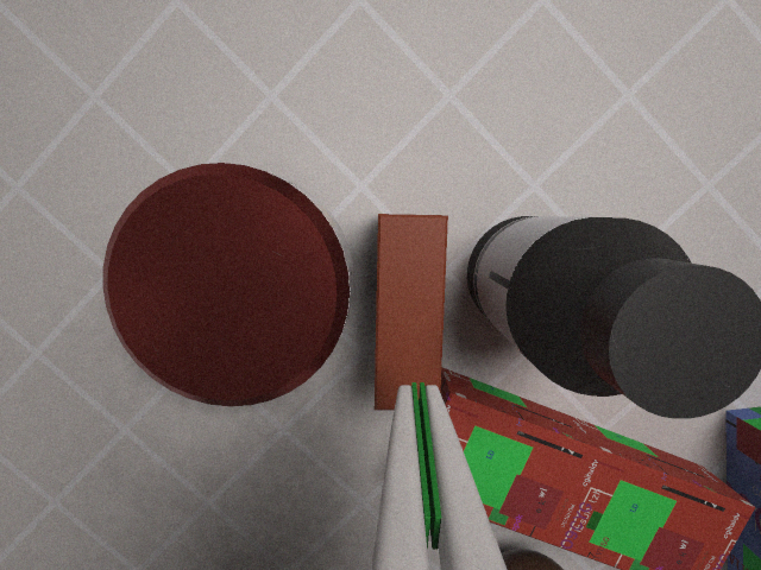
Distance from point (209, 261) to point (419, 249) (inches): 3 inches
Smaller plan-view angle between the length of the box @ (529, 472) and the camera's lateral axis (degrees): 21 deg
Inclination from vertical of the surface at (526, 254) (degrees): 0 deg
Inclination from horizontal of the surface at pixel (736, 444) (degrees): 90 deg
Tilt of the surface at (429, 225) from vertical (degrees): 90 deg
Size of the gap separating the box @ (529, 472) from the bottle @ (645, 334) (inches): 1 inch
